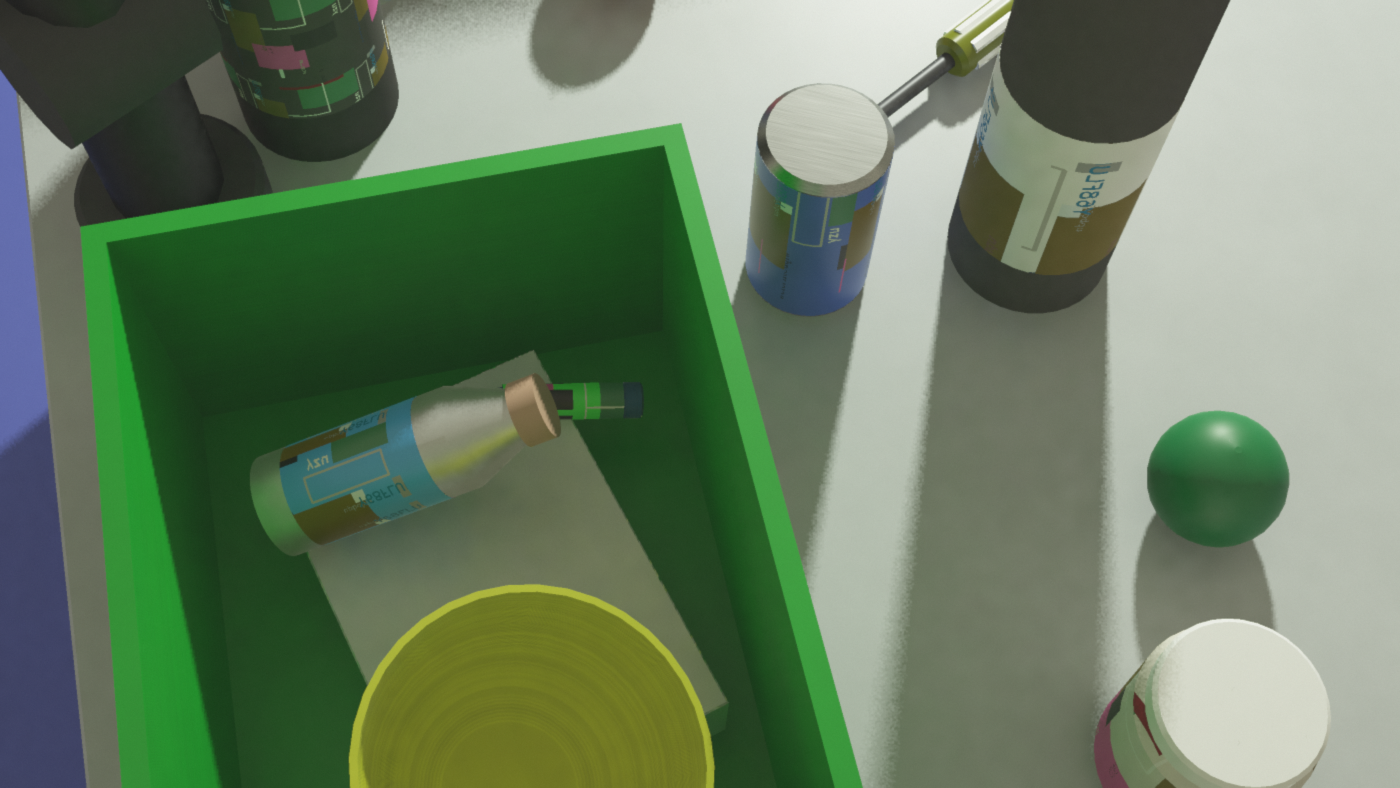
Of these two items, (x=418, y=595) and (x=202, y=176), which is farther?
(x=202, y=176)

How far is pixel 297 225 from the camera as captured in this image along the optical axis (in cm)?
72.0

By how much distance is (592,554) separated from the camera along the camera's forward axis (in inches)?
30.39

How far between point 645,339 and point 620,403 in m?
0.085

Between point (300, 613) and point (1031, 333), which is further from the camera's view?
point (1031, 333)

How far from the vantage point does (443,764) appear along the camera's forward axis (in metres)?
0.665

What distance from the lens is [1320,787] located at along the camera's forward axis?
30.66 inches

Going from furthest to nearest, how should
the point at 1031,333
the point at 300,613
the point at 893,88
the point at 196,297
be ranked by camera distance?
the point at 893,88 > the point at 1031,333 > the point at 300,613 > the point at 196,297

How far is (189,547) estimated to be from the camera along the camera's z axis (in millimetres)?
751

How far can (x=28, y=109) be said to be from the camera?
3.069 feet

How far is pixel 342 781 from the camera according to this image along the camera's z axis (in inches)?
30.16

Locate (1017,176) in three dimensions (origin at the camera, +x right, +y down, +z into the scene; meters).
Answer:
(0.152, -0.104, 0.797)

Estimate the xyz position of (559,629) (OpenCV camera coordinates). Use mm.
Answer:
(-57, 95, 672)

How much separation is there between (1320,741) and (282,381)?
511 mm

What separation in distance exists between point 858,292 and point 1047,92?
0.183m

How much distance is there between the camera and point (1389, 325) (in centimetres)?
89.3

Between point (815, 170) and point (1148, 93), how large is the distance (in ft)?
0.508
